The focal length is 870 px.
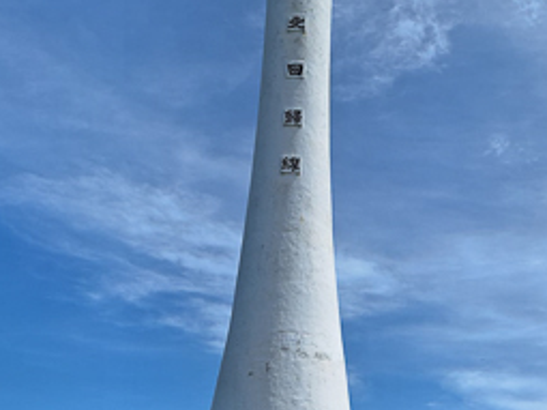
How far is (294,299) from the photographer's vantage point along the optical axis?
19686 millimetres

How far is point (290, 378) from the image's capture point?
62.0ft

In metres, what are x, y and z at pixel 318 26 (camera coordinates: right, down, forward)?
(1.17, -4.40, 22.18)

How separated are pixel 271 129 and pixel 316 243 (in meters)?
3.02

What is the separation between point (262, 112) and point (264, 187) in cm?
204

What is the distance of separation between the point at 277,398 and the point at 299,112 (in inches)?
271

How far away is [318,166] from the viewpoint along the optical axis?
21038 millimetres

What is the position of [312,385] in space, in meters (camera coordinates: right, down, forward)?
(0.86, 4.00, 18.97)

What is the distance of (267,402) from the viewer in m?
18.7

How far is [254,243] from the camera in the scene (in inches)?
806

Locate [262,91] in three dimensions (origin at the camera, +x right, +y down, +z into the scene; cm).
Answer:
(-22, -276, 2189)

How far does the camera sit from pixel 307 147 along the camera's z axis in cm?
2102

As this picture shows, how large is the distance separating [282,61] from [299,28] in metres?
0.92

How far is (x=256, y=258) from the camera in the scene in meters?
20.3

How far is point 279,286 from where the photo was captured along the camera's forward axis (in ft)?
64.8

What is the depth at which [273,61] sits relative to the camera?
21.9m
